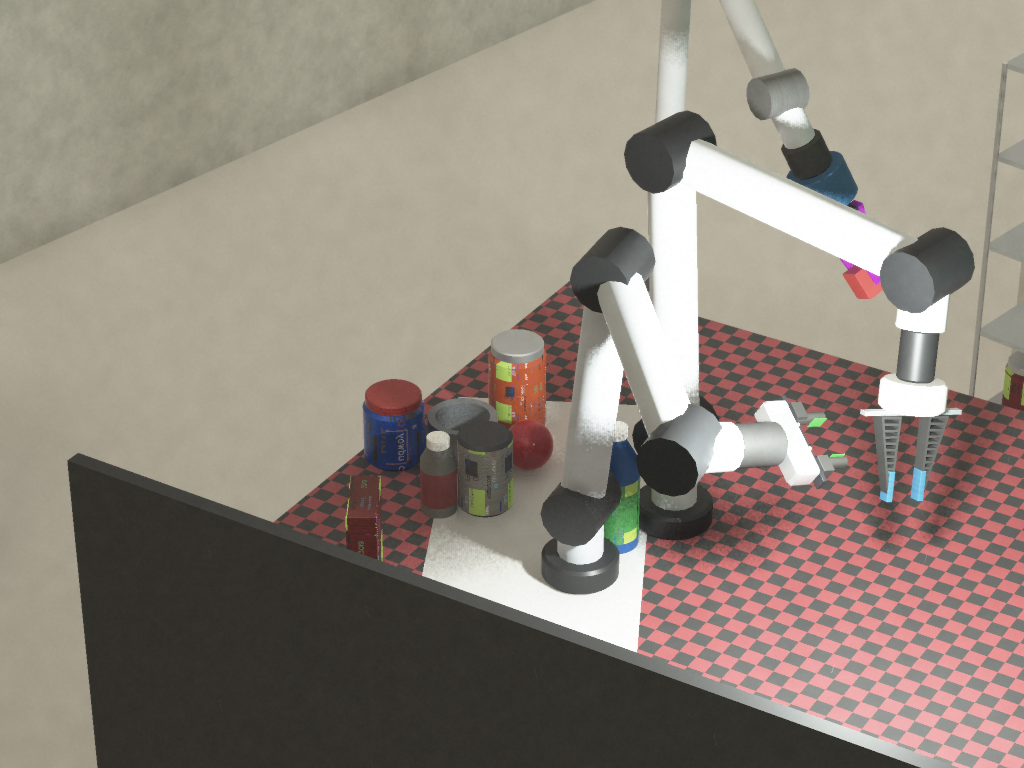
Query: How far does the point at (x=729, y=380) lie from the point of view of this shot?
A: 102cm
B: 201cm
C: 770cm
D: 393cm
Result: D
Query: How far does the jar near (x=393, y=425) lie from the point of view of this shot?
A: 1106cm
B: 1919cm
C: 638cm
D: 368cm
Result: D
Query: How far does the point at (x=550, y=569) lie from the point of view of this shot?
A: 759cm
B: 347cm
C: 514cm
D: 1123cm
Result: B
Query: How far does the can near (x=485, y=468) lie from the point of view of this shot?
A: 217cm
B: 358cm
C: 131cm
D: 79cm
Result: B
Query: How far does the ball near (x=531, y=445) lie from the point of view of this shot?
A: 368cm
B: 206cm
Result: A
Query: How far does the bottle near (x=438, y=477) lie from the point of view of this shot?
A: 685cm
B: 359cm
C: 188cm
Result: B
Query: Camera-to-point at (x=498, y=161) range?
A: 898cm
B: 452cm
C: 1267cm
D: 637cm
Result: D
